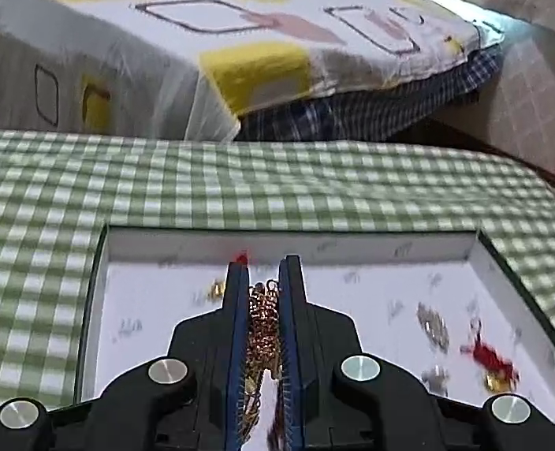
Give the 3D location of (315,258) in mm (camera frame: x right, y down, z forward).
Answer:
(32, 28, 403)

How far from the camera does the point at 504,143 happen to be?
5.780 ft

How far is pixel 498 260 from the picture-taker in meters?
0.40

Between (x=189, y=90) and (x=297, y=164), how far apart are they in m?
0.17

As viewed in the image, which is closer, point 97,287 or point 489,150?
point 97,287

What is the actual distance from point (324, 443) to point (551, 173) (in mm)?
1962

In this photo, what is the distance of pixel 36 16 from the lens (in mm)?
789

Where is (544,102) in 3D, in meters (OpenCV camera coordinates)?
(1.023, -0.436, 1.599)

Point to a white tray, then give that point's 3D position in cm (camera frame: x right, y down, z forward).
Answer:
(519, 283), at (20.3, 5.4, 37.1)

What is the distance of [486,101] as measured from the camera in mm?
1735

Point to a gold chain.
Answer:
[263, 314]

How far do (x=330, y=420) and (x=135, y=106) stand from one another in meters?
0.67

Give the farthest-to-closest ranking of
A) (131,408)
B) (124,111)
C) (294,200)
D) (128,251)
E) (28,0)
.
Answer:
(28,0) → (124,111) → (294,200) → (128,251) → (131,408)

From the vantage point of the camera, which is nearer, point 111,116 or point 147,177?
point 147,177

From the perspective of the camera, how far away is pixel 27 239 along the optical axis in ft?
1.20

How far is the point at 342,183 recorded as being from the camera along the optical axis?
564mm

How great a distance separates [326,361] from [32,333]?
28.0 centimetres

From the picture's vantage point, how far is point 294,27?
0.85m

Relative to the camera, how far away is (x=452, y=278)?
418 mm
